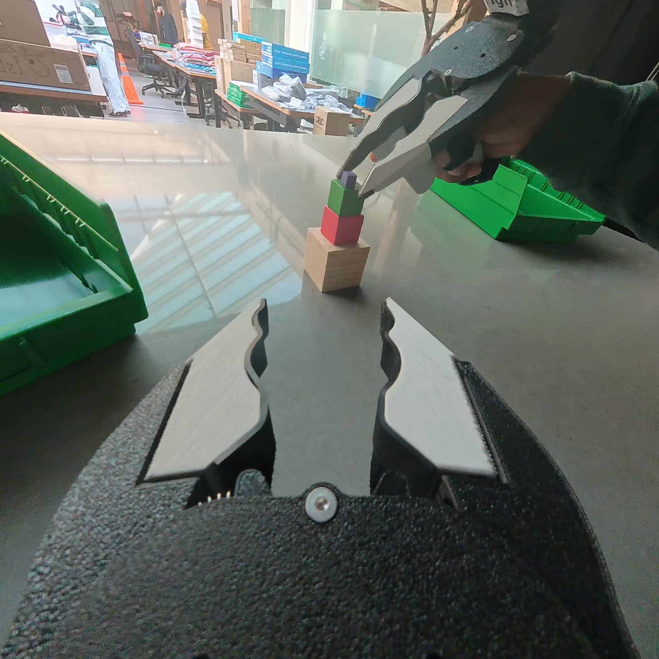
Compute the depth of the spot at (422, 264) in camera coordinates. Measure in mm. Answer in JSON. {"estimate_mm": 388}
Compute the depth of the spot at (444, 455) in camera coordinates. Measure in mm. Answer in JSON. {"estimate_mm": 65}
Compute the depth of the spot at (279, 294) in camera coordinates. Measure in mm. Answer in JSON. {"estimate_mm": 293}
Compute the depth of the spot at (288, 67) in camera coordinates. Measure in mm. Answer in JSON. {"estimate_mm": 2551}
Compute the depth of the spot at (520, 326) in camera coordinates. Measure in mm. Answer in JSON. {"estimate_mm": 319}
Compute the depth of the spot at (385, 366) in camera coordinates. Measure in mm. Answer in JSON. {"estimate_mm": 111}
